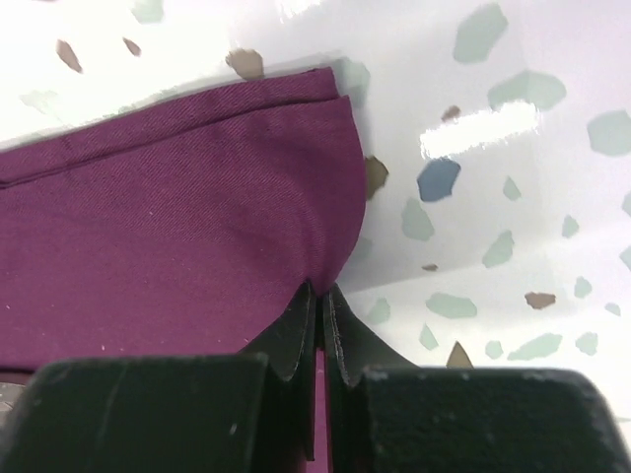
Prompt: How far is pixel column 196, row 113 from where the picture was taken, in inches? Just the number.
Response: 4.4

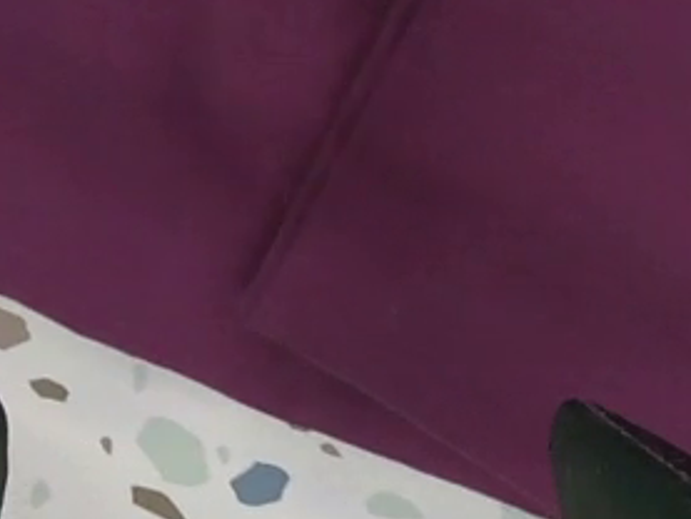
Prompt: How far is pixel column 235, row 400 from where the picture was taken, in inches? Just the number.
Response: 9.5

